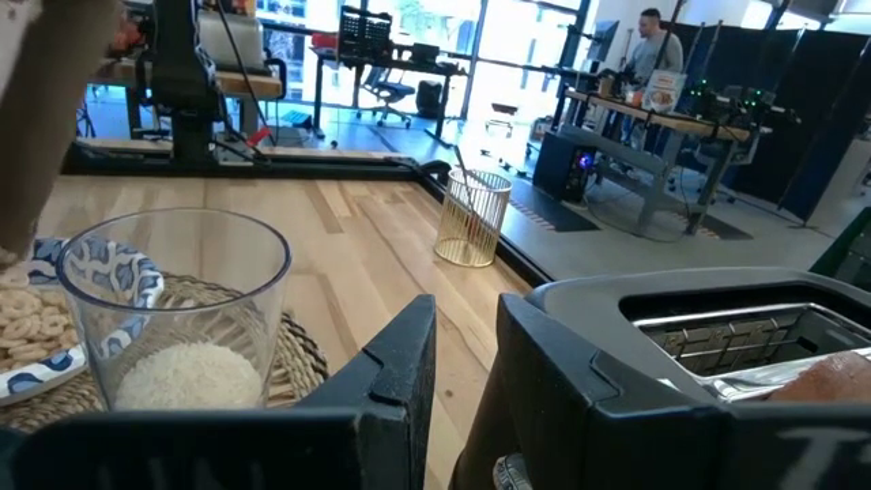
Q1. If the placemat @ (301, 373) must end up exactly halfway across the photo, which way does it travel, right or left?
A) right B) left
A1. A)

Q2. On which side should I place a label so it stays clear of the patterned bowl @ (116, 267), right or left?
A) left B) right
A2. B)

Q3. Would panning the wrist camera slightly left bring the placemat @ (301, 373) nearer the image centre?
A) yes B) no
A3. A)

